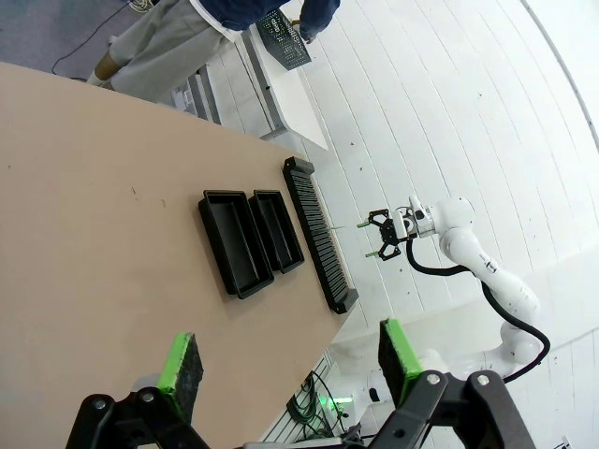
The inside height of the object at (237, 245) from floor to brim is 1.1 inches.
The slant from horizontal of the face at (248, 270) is 2°.
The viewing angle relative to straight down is 70°.
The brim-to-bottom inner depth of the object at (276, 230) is 0.9 inches.
